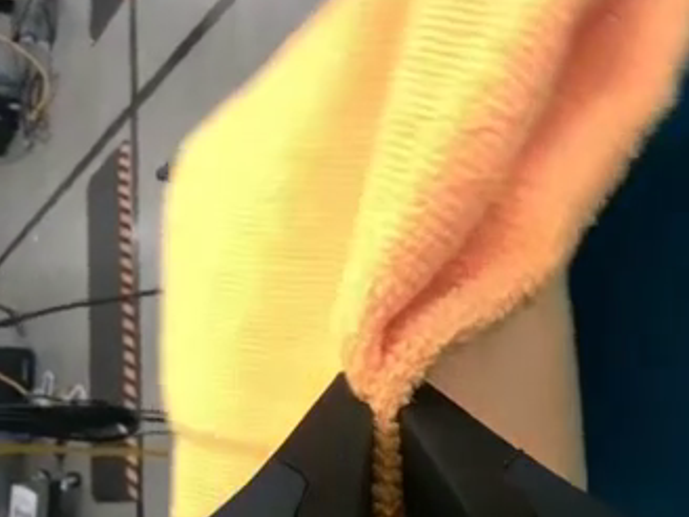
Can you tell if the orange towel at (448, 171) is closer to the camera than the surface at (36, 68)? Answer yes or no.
Yes
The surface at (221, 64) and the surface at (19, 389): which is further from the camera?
The surface at (19, 389)
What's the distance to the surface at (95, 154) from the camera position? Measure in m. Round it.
3.0 m
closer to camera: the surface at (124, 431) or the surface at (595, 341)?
The surface at (595, 341)
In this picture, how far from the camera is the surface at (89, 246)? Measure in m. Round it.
3.0 m
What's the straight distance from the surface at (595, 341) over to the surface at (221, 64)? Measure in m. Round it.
2.2 m
